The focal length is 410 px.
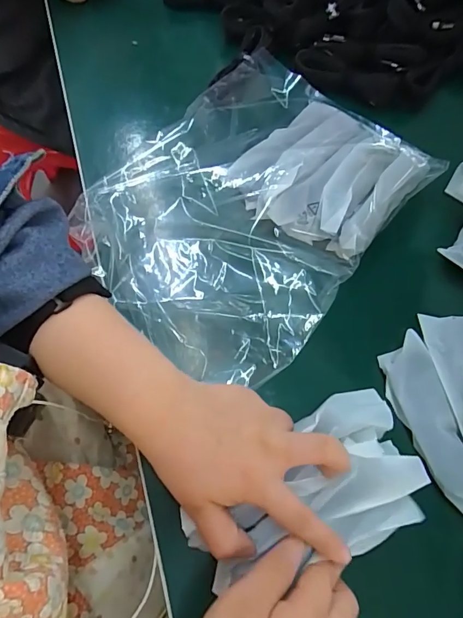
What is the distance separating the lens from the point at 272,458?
261 mm

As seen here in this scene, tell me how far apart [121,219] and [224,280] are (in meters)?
0.108

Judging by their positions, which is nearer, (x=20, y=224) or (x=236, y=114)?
(x=20, y=224)

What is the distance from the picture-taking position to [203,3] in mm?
510

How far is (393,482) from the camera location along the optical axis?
0.271m

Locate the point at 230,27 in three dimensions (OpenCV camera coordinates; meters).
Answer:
(-0.001, -0.321, 0.473)

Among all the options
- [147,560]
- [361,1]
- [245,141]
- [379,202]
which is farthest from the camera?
[361,1]

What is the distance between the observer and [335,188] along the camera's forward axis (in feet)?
1.220

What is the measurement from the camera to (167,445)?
0.250m

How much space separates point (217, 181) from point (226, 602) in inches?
12.68

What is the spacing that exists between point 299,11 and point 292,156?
8.34 inches

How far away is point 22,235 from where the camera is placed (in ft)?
0.834

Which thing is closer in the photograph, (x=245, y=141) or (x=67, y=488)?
(x=67, y=488)

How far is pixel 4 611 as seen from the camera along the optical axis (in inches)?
6.97

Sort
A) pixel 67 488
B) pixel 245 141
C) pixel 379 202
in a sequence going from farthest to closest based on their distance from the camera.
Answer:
pixel 245 141, pixel 379 202, pixel 67 488

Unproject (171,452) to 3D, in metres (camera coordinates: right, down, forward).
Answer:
(-0.037, 0.087, 0.251)

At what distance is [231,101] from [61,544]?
0.407 metres

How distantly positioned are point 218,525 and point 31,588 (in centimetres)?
10.3

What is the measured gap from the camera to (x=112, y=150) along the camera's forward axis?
1.410 ft

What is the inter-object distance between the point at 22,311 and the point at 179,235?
173 millimetres

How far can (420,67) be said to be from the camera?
17.88 inches

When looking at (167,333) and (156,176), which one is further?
(156,176)

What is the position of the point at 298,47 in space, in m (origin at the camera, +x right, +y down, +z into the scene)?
(0.075, -0.291, 0.462)
